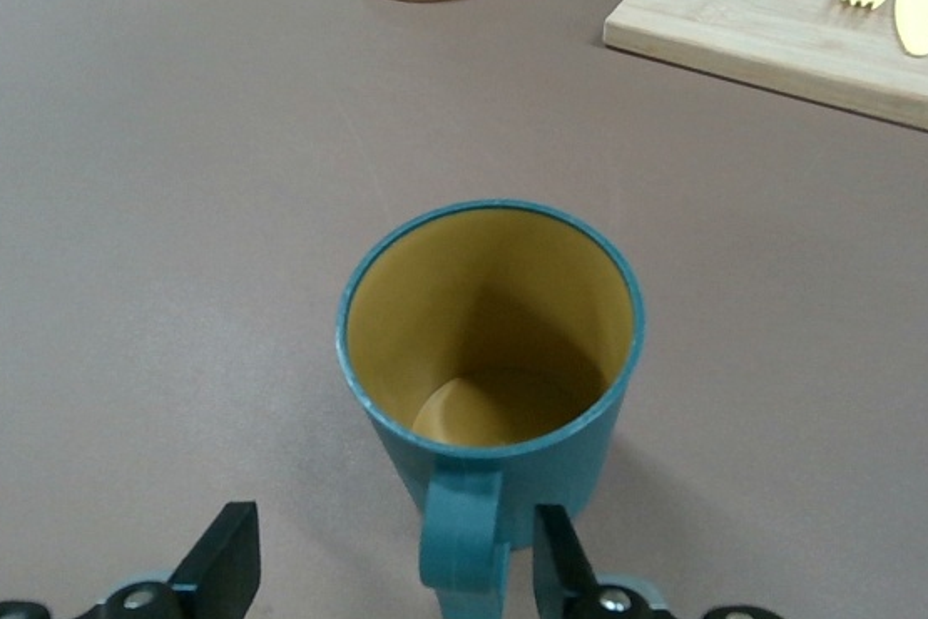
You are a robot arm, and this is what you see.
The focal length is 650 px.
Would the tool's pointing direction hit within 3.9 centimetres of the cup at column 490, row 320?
no
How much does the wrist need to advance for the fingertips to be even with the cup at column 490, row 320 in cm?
approx. 8.4 centimetres
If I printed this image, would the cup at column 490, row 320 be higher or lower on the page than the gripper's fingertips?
higher
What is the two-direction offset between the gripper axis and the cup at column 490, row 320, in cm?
3.1 centimetres to the right, 5.1 centimetres up
